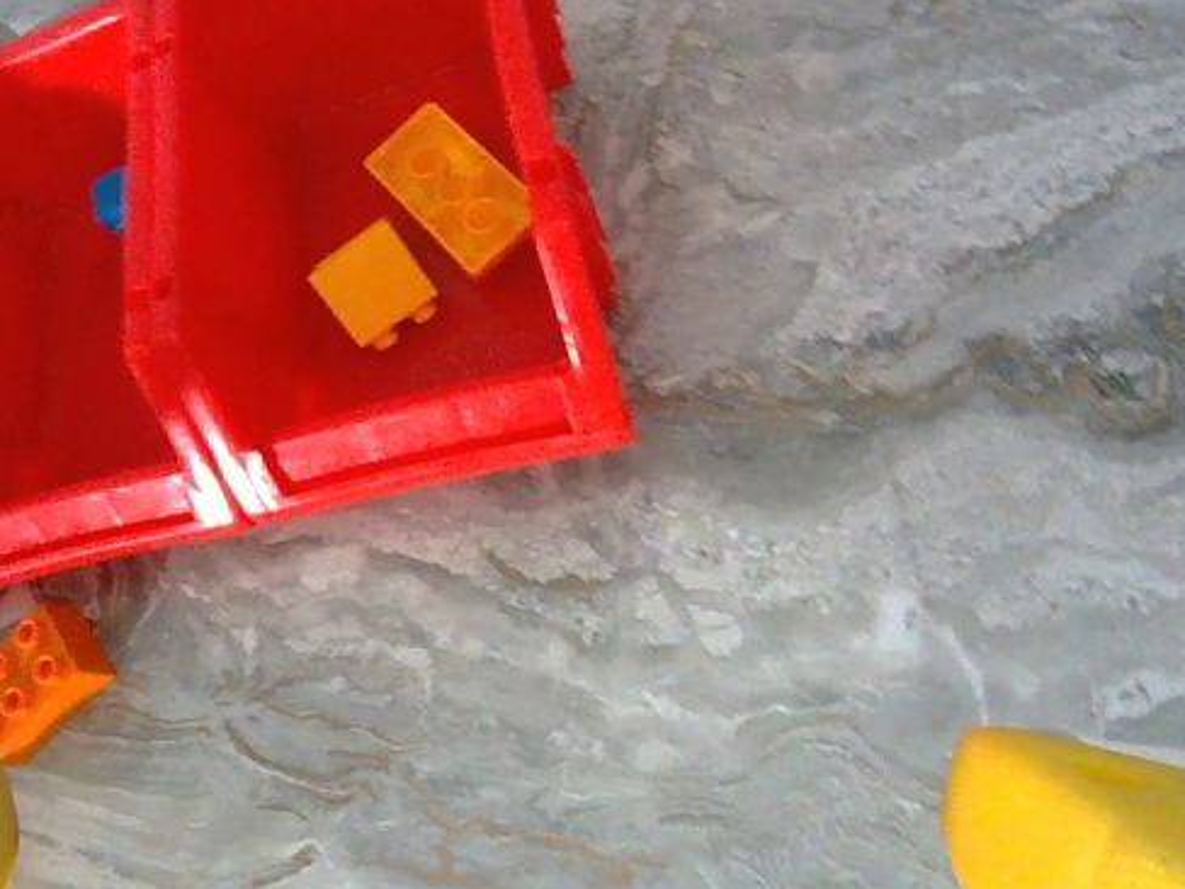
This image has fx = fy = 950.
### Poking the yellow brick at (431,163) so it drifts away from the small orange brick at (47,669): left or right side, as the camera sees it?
left

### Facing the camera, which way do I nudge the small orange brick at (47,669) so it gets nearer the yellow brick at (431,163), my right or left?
left

